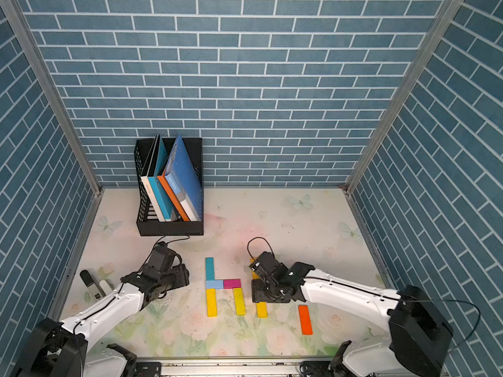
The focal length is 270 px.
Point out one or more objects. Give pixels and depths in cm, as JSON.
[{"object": "magenta block", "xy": [227, 284], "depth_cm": 91.9}, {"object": "yellow long block", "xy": [211, 298], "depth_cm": 89.8}, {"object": "teal long block", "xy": [210, 266], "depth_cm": 98.1}, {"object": "orange long block", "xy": [306, 329], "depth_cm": 83.8}, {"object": "orange book", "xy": [173, 196], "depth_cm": 91.5}, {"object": "small black white device", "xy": [84, 276], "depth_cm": 89.4}]
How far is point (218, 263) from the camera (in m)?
0.987
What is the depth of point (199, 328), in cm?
84.8
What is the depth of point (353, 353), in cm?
62.4
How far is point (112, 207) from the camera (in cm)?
117.7
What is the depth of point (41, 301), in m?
0.875
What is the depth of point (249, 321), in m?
0.858
